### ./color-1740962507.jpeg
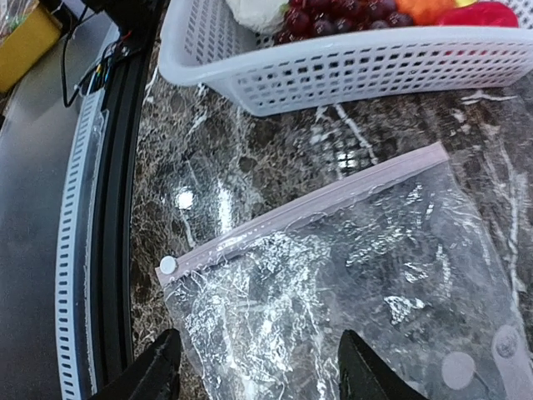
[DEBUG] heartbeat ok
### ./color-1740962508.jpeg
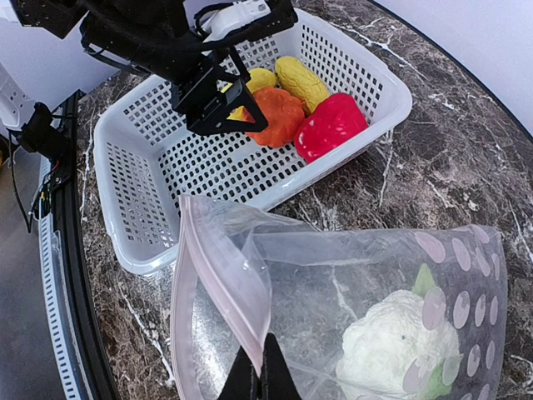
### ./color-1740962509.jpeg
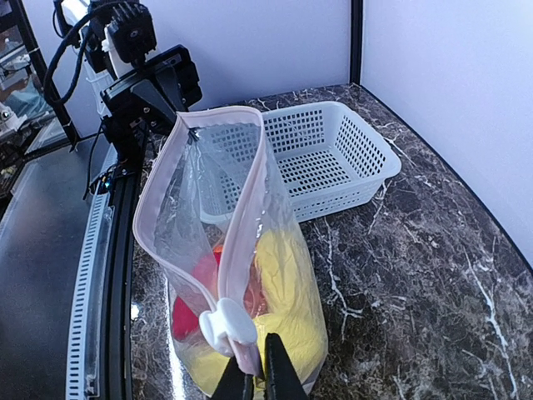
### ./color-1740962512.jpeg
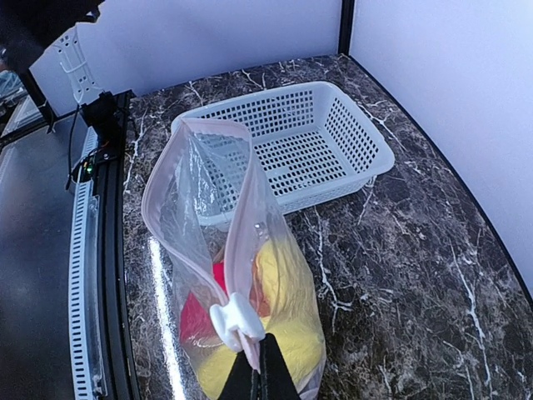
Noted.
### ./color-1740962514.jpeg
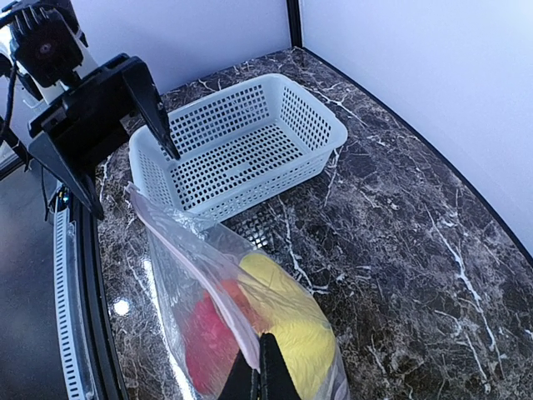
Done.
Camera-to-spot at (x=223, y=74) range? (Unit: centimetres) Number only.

80.9

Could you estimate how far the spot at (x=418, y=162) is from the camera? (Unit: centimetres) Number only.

50.8

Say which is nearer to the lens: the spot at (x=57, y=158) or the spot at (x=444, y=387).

spot at (x=57, y=158)

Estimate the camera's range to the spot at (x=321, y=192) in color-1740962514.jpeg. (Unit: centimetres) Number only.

50.5

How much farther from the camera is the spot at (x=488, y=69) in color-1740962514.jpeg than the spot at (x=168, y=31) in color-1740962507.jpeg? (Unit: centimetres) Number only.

14.8

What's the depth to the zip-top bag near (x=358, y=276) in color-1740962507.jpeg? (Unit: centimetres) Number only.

19.4

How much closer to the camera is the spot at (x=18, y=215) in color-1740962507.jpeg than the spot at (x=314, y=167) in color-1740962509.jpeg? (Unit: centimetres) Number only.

25.5

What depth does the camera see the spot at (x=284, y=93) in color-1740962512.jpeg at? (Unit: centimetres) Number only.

55.4

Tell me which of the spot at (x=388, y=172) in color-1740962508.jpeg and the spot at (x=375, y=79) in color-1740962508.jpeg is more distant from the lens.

spot at (x=388, y=172) in color-1740962508.jpeg

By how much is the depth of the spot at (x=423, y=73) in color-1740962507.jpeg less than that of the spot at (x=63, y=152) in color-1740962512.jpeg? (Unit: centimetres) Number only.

47.8

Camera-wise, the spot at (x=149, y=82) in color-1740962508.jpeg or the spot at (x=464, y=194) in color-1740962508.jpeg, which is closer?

spot at (x=464, y=194) in color-1740962508.jpeg

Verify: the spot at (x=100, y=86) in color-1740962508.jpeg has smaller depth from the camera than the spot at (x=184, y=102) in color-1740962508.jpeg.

No

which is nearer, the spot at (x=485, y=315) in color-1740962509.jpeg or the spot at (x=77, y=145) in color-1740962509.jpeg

spot at (x=485, y=315) in color-1740962509.jpeg

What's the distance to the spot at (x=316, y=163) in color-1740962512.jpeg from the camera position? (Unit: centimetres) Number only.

56.2

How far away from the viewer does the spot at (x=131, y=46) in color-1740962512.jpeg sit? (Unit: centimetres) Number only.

68.3

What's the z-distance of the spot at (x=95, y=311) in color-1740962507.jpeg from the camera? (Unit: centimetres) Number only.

24.7

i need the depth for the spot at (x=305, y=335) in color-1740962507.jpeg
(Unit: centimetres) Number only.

19.1

